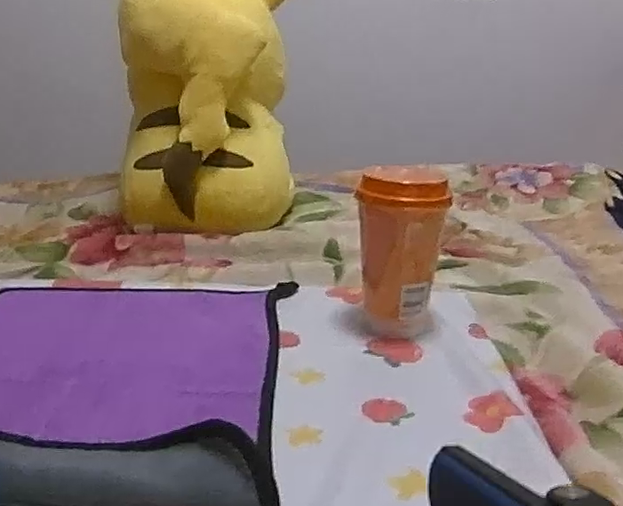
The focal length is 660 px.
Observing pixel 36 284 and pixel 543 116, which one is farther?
pixel 543 116

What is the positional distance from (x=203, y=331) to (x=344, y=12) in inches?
57.17

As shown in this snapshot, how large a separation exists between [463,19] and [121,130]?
1.051m

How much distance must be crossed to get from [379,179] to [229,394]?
20.9 centimetres

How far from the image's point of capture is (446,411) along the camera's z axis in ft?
1.477

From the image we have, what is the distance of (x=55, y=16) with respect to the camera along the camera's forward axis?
1740mm

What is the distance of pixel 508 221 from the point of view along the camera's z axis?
98.0 cm

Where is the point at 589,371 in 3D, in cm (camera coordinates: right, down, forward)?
(24.5, 9.8, 53.1)

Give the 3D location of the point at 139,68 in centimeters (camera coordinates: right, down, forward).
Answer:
(-22.4, -25.2, 84.0)

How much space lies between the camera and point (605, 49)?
5.944 feet

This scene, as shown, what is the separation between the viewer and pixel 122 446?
37.6 cm

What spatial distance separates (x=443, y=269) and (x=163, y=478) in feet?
1.655

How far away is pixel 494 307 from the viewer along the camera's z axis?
2.152 feet

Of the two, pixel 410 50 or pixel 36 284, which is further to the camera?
pixel 410 50

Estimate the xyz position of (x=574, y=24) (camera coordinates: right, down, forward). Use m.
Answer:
(0.806, -0.688, 1.790)

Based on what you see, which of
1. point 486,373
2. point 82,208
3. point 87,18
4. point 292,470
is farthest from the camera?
point 87,18

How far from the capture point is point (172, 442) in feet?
1.210

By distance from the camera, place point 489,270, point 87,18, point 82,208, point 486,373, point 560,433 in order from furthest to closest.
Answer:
point 87,18 → point 82,208 → point 489,270 → point 486,373 → point 560,433

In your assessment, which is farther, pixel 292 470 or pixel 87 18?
pixel 87 18

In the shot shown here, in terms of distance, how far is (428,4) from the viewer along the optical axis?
5.830 feet

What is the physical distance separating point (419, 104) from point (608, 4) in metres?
0.697

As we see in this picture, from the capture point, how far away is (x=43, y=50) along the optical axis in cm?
176.8

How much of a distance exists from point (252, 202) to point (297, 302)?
27.8 cm
